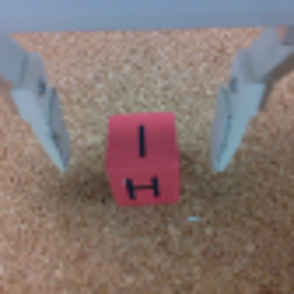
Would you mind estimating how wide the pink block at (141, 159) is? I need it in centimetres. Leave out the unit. 3.3
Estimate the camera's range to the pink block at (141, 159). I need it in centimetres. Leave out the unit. 17.1
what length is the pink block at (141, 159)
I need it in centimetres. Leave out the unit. 4.7
